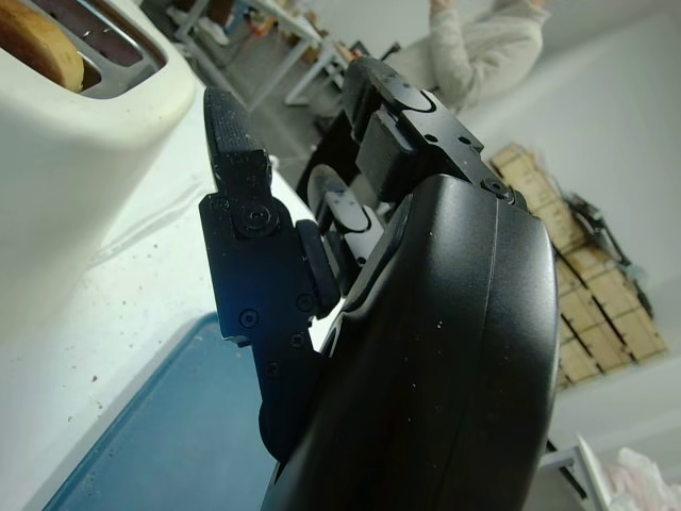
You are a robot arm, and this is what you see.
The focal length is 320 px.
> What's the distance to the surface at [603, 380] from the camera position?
It's roughly 2.51 metres from the lens.
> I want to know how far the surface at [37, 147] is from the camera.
The camera is 0.10 metres from the surface at [37, 147].
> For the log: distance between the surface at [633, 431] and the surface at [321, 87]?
That's roughly 4.13 metres.
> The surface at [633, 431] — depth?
Roughly 2.49 metres.
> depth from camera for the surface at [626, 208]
It's 2.40 metres away.
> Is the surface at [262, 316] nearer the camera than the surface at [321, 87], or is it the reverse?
Pretty sure it's the surface at [262, 316].
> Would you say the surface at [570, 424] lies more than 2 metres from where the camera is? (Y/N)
Y
